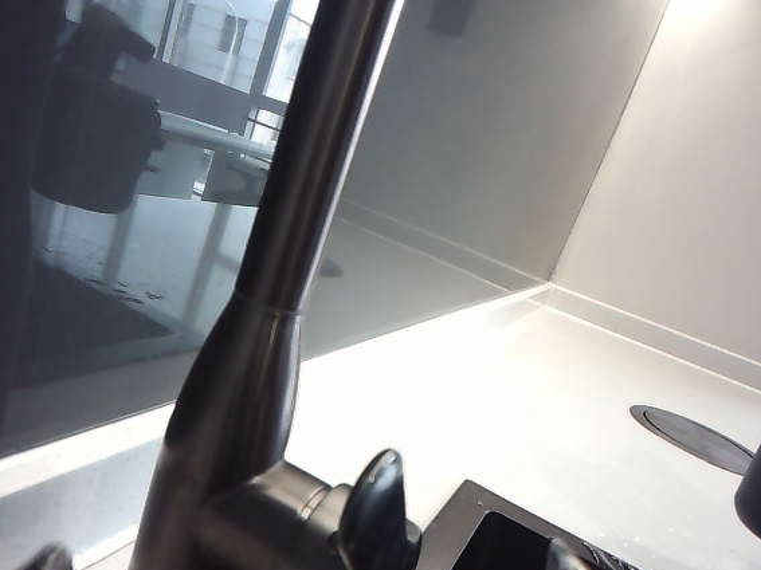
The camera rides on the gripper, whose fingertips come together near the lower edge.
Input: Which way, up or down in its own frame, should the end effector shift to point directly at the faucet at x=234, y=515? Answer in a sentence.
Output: It's down in the gripper's frame.
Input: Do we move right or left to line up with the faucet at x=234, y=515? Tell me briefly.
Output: Left, that's it.
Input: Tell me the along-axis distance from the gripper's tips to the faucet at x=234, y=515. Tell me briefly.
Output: Approximately 7.4 cm.
